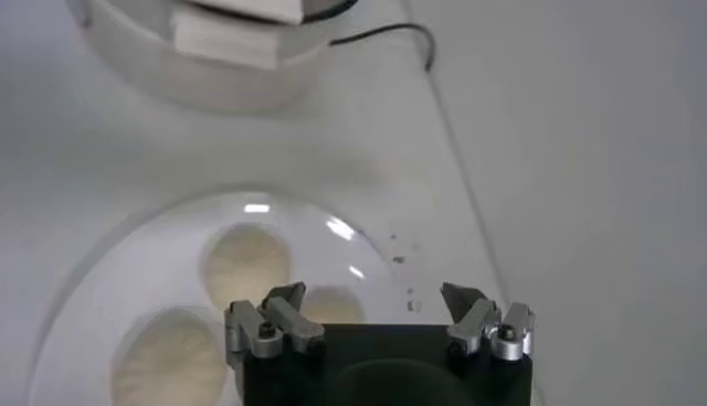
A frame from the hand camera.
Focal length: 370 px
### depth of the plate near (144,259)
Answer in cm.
It's roughly 30.7 centimetres from the lens.

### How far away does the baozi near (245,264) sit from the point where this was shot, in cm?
The camera is 34.8 centimetres from the baozi near (245,264).

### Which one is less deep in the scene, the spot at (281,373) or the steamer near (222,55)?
The spot at (281,373) is closer to the camera.

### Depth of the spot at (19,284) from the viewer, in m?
Maybe 0.280 metres.

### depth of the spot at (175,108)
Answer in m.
Around 0.386 metres.

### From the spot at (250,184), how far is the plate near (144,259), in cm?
Close to 12.5 centimetres.

